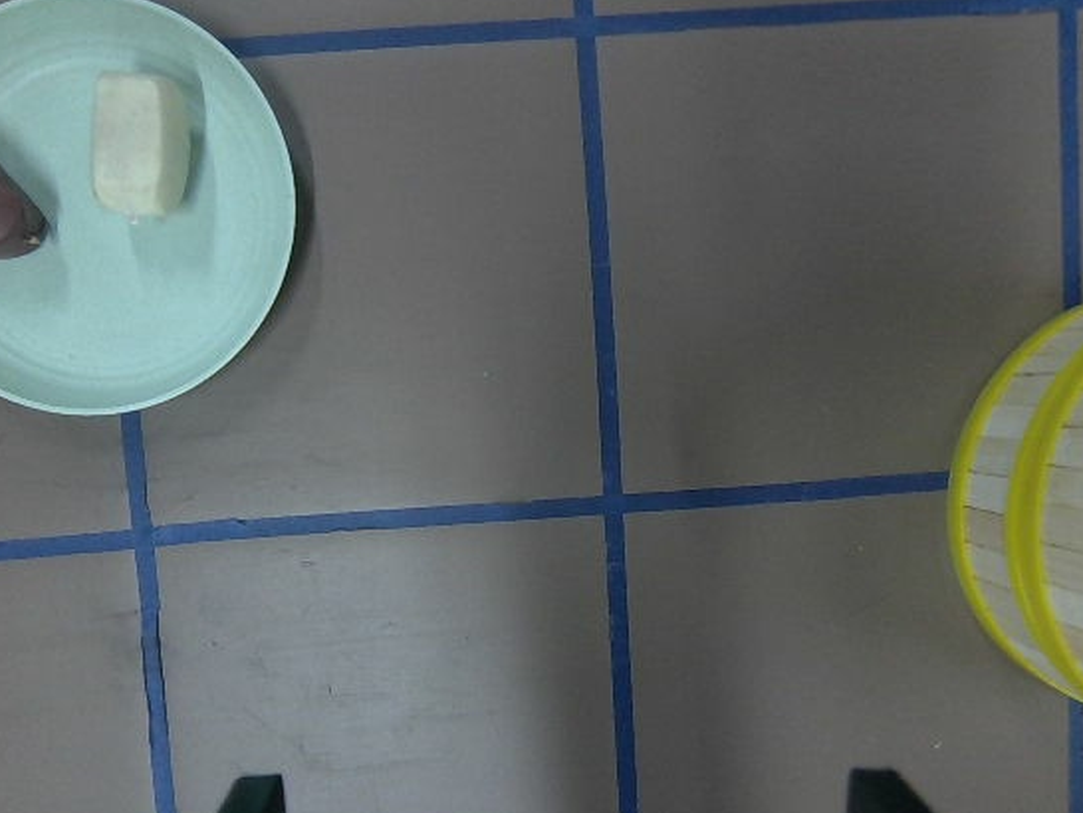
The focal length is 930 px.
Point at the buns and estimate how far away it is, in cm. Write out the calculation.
Pixel: (141, 145)
Edge pixels: (141, 74), (141, 215)
Apparent size = 215 - 74 = 141 px
Real size: about 6.3 cm
Depth = focal length * real size / apparent size = 930 * 6.3 / 141 = 41.6 cm
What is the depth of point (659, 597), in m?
0.490
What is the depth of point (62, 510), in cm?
47.9
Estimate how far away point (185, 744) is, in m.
0.492
